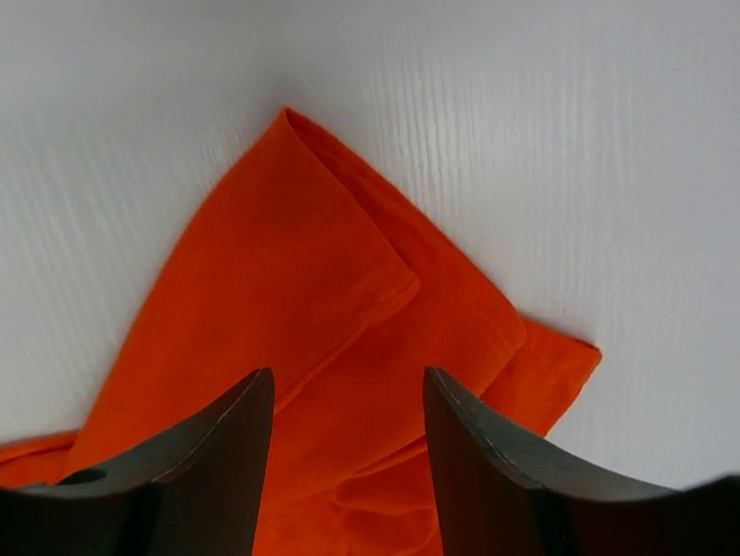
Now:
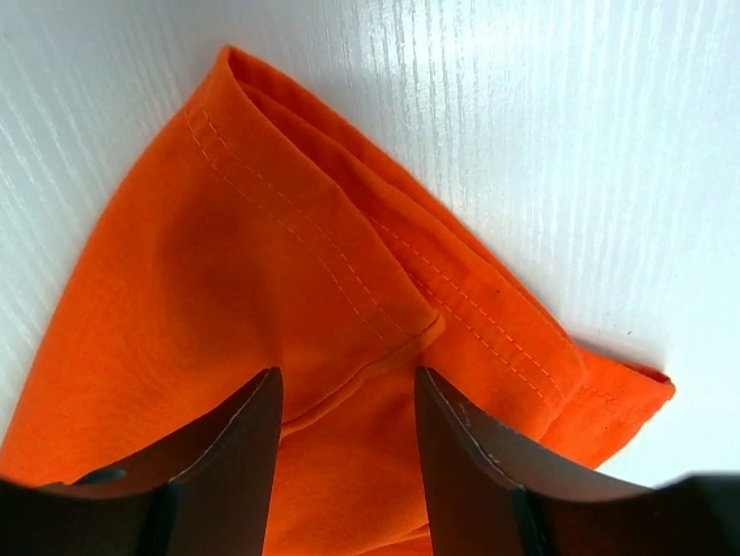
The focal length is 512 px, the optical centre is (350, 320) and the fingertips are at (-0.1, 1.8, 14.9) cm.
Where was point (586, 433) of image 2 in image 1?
[538, 391]
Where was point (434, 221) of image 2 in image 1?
[414, 218]
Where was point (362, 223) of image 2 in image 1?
[366, 218]
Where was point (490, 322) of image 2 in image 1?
[454, 289]
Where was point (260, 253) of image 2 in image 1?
[298, 240]
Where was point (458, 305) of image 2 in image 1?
[431, 276]
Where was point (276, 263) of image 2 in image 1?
[308, 247]
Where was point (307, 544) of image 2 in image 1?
[319, 467]
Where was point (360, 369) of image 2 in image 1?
[362, 320]
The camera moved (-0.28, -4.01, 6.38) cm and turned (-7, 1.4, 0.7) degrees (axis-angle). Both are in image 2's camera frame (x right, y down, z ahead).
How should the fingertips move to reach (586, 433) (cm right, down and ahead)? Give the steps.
In image 1: (538, 391)
Lens distortion: small
Corrected for the turn = (538, 391) rotated by (7, -1.4, -0.7) degrees = (523, 325)
Disparity in y = 325 - 433 = -108 px
Pixels from centre = 325 - 320 = 5 px
Depth = (focal length · move down - pixels from centre · move ahead) / disparity = (512 · (-4.01) - 5 · 6.38) / (-108) = (-2053.12 - 31.9) / (-108) = -2085.02 / (-108) = 19.3 cm
Right of the camera = (x - centre x) · depth / focal length = (586 - 350) · 19.3 / 512 = 8.9 cm
Down from the camera = (y - centre y) · depth / focal length = (433 - 320) · 19.3 / 512 = 4.3 cm
Offset = (right, down, depth) - fingertips = (8.9, 4.3, 19.3) - (-0.1, 1.8, 14.9) = (9.0, 2.5, 4.4) cm
If I closed now, would that point be between the fingertips? no
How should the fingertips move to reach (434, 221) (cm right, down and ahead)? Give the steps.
In image 1: (414, 218)
Lens distortion: small
Corrected for the turn = (414, 218) rotated by (7, -1.4, -0.7) degrees = (402, 151)
Disparity in y = 151 - 221 = -70 px
Pixels from centre = 151 - 320 = -169 px
Depth = (focal length · move down - pixels from centre · move ahead) / disparity = (512 · (-4.01) - (-169) · 6.38) / (-70) = (-2053.12 - (-1078.22)) / (-70) = -974.9 / (-70) = 13.9 cm
Right of the camera = (x - centre x) · depth / focal length = (434 - 350) · 13.9 / 512 = 2.3 cm
Down from the camera = (y - centre y) · depth / focal length = (221 - 320) · 13.9 / 512 = -2.7 cm
Offset = (right, down, depth) - fingertips = (2.3, -2.7, 13.9) - (-0.1, 1.8, 14.9) = (2.4, -4.5, -1.0) cm
If I closed now, would that point be between the fingertips? no
